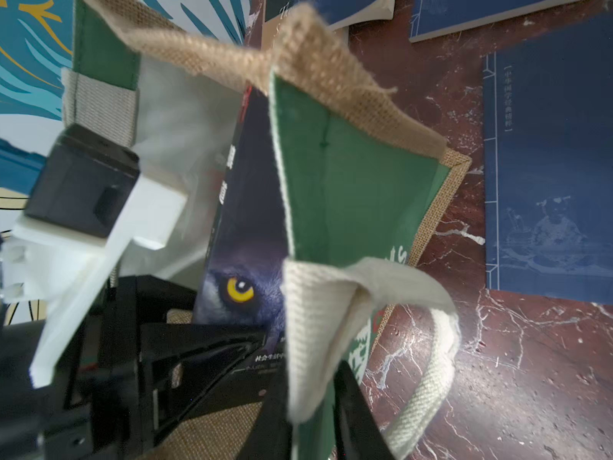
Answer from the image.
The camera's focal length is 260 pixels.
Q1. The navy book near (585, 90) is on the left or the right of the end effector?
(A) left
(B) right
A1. B

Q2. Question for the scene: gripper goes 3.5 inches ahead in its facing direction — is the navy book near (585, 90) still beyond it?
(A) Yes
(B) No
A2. A

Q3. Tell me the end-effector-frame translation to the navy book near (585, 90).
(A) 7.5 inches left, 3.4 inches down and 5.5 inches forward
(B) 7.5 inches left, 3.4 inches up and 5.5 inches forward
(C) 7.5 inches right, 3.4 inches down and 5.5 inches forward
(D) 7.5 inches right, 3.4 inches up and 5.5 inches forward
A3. D

